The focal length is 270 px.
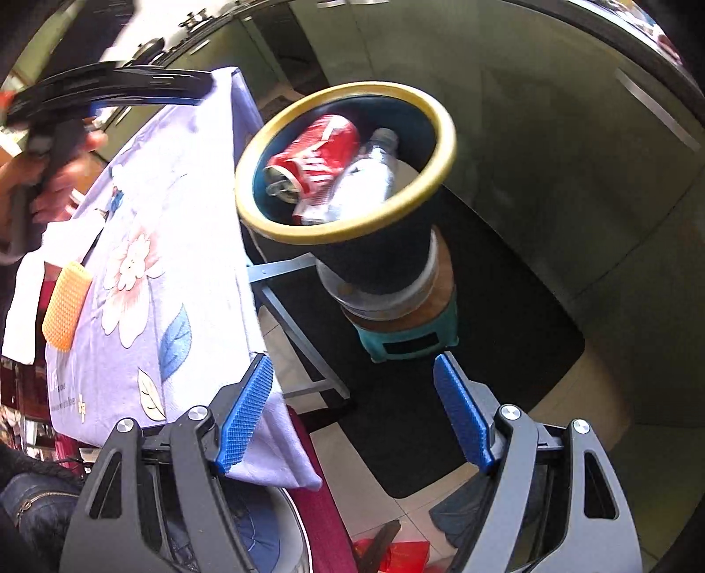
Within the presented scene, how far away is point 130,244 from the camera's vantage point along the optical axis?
9.25 inches

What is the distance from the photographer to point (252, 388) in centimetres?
9.8

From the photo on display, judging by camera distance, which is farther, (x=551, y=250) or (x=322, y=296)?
(x=322, y=296)

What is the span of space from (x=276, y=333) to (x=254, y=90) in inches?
66.80

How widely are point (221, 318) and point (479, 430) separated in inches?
7.34

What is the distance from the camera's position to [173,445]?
5.9 cm

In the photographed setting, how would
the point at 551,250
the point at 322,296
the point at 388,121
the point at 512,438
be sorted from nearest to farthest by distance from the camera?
the point at 512,438, the point at 388,121, the point at 551,250, the point at 322,296

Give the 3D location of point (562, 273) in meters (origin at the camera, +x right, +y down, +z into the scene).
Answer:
(0.557, -0.045, 0.552)

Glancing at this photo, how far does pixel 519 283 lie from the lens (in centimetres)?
74.2

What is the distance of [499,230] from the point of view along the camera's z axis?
2.429ft

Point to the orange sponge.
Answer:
[66,304]

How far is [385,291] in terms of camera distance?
441 millimetres

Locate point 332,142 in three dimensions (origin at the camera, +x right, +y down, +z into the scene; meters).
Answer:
(-0.019, -0.166, 0.272)

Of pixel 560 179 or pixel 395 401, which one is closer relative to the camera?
pixel 560 179

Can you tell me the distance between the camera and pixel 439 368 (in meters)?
0.11

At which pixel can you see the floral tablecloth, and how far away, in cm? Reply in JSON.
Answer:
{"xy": [176, 247], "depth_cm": 20.1}

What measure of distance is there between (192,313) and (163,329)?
0.03 metres

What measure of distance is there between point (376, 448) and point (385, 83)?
88.3 cm

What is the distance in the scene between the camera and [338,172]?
289mm
